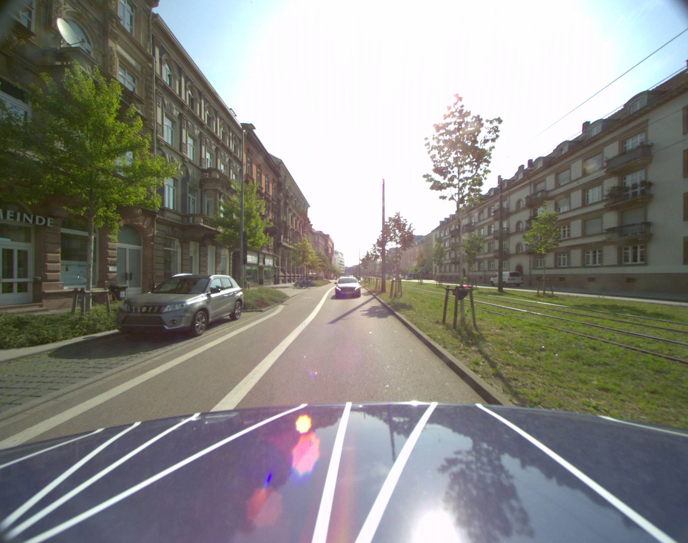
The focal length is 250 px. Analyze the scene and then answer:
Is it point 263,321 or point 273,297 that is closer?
point 263,321

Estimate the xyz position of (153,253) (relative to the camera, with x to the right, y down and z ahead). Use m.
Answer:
(-10.89, -1.04, 14.69)

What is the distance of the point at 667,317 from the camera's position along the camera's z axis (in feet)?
30.0

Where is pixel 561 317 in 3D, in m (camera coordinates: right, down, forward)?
(8.29, 1.77, 9.43)

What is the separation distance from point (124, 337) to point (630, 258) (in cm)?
3421

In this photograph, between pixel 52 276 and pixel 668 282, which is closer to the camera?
pixel 52 276

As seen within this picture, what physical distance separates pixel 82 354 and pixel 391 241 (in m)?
14.5

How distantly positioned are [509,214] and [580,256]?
14238 mm

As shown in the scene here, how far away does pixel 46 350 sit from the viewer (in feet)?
18.0

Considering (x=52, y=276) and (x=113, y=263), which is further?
(x=113, y=263)

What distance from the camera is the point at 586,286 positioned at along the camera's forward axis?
25614 millimetres

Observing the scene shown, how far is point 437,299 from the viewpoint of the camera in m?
16.0

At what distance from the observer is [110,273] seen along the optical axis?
12247 millimetres

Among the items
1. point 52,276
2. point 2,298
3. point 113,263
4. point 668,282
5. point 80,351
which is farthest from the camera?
point 668,282

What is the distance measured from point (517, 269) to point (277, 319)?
38.9 metres

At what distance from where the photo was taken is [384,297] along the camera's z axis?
16840mm

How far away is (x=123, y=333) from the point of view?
5.78 metres

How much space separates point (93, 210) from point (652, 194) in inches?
1366

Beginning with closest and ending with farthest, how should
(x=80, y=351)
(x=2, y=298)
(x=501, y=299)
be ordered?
(x=80, y=351) < (x=2, y=298) < (x=501, y=299)

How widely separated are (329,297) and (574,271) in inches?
1086

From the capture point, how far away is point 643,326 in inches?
307

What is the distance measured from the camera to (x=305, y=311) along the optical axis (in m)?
12.1

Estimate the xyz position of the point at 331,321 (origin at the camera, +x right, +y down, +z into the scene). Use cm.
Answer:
(-44, 185, 921)
